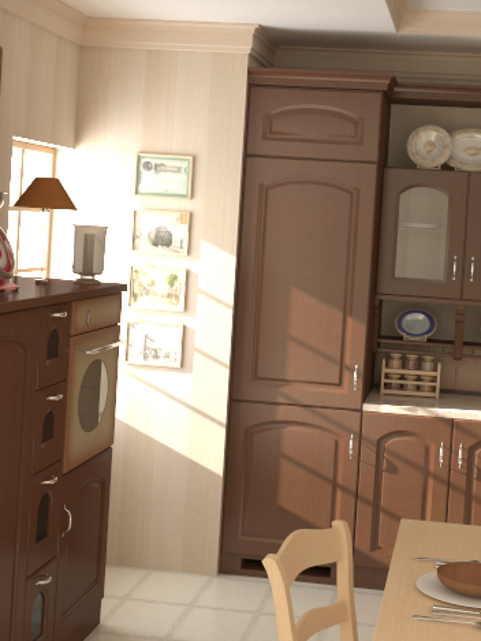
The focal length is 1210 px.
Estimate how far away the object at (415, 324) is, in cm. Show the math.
Edges: (395, 324), (436, 324)
Real size ≈ 19.8 cm
Apparent size = 436 - 395 = 41 px
Depth = focal length × real size / apparent size = 1210 × 19.8 / 41 = 584.3 cm
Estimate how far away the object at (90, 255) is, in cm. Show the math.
Edges: (91, 225), (87, 278)
Real size ≈ 20.4 cm
Apparent size = √((91 - 87)² + (278 - 225)²) = 53 px
Depth = focal length × real size / apparent size = 1210 × 20.4 / 53 = 465.7 cm
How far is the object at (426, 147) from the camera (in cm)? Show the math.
Edges: (406, 147), (451, 147)
Real size ≈ 21.3 cm
Apparent size = 451 - 406 = 45 px
Depth = focal length × real size / apparent size = 1210 × 21.3 / 45 = 572.7 cm
